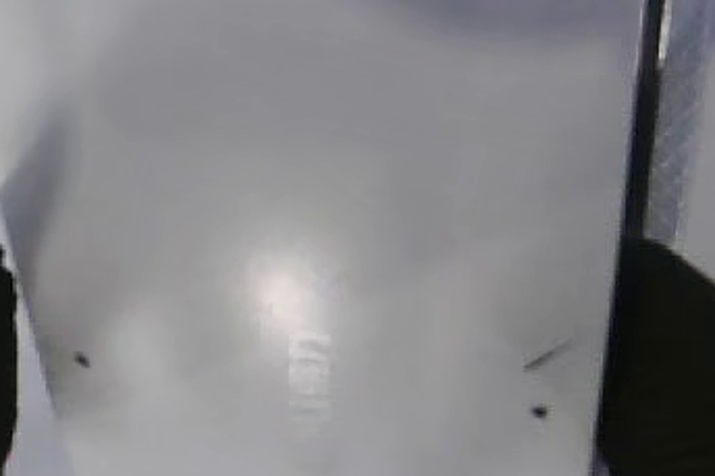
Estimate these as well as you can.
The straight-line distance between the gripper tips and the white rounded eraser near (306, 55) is 4 centimetres.
